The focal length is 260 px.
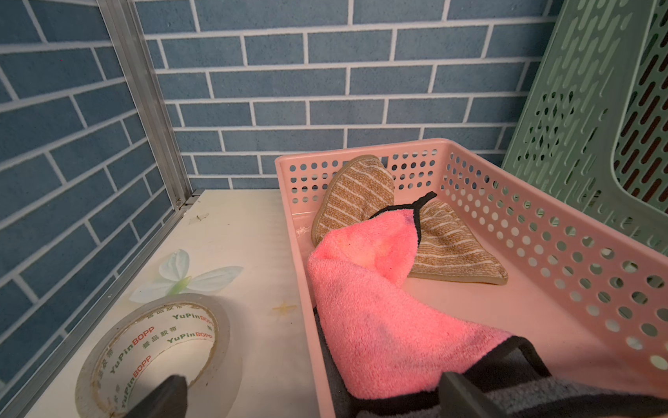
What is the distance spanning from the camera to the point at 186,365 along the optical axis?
20.8 cm

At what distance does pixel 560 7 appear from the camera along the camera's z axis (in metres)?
0.352

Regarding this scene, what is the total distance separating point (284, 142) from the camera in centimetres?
44.3

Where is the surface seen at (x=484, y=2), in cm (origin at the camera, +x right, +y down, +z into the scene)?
(18.4, -23.9, 35.2)

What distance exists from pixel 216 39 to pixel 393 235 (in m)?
0.354

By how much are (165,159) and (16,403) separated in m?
0.331

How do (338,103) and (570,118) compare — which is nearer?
(570,118)

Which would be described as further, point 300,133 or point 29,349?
point 300,133

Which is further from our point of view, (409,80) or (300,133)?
(300,133)

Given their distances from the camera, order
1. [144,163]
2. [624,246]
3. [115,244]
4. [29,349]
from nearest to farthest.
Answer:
[624,246], [29,349], [115,244], [144,163]

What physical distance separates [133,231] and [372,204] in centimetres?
35.6

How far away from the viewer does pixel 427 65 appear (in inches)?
15.23

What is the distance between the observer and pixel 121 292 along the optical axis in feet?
0.953

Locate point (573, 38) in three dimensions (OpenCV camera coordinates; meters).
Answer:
(0.245, -0.163, 0.297)

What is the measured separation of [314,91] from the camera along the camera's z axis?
40.4 cm

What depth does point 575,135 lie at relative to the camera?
29.1cm

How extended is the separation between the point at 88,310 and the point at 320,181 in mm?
331

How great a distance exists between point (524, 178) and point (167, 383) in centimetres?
41.9

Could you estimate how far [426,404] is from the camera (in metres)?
0.144

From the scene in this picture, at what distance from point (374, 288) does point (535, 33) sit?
389mm

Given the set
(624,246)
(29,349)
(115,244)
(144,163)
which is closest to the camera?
(624,246)

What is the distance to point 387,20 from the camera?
0.361 m

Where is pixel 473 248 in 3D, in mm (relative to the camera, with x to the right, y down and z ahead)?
(144, 39, 285)
